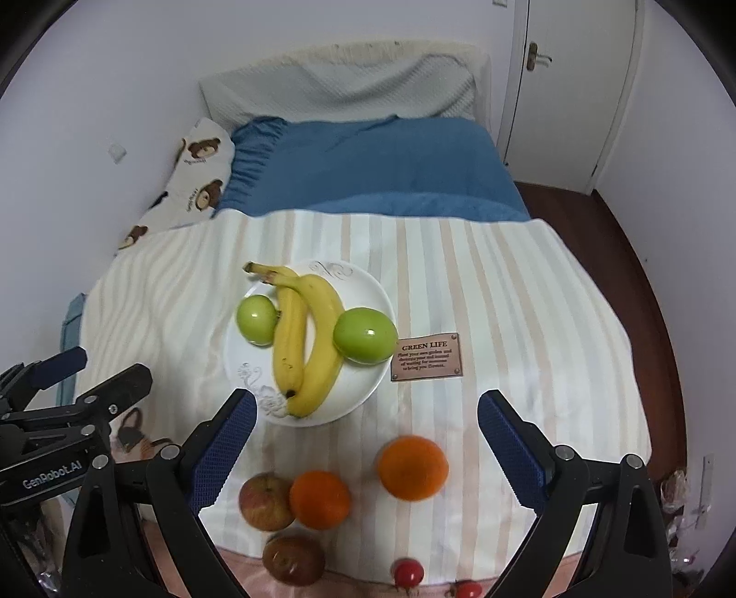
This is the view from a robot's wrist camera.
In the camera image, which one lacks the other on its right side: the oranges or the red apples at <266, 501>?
the oranges
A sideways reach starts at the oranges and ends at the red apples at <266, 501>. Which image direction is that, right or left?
left
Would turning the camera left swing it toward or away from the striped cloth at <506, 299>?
away from
